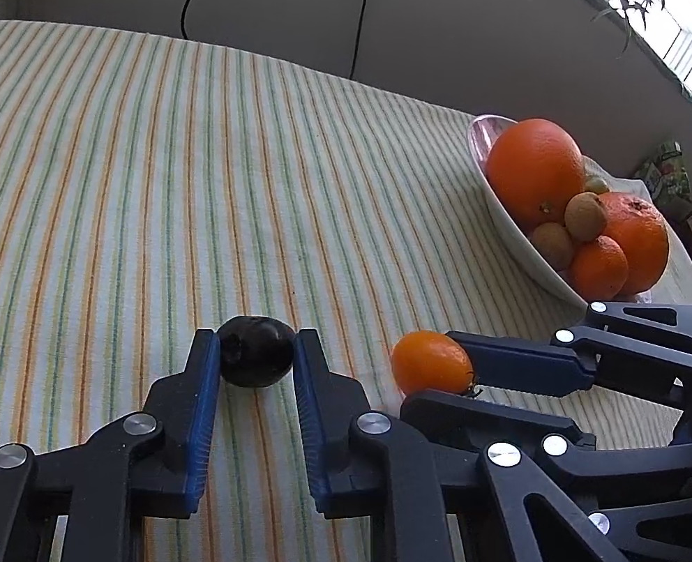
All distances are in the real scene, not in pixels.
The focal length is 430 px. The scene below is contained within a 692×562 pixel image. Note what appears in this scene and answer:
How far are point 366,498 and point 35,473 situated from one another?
0.06 meters

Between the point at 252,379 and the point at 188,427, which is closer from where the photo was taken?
the point at 188,427

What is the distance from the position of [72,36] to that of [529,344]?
11.82 inches

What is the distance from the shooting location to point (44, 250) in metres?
0.12

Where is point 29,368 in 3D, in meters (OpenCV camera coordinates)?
(-0.093, 0.030, 0.102)

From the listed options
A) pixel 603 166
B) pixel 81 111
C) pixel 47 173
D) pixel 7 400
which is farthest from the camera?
pixel 603 166

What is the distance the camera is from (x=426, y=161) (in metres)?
0.27

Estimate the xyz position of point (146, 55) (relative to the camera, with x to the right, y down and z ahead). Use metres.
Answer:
(-0.118, -0.139, 0.216)

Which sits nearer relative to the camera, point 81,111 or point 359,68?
point 81,111

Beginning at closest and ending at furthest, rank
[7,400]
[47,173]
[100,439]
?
[100,439] → [7,400] → [47,173]

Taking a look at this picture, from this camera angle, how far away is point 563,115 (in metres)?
0.65

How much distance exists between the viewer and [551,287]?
221mm

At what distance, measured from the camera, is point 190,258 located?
0.503 feet

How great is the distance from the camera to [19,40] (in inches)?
6.96

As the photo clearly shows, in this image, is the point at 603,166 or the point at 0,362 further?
the point at 603,166

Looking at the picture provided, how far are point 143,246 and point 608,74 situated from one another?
783 millimetres

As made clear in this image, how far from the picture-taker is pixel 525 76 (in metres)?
0.57

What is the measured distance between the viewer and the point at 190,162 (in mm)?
182

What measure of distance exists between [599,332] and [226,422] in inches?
5.24

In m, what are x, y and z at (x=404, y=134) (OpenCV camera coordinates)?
(0.042, -0.097, 0.277)

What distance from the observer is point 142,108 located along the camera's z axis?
0.612 ft

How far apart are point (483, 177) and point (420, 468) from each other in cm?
17.8

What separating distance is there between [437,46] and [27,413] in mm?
579
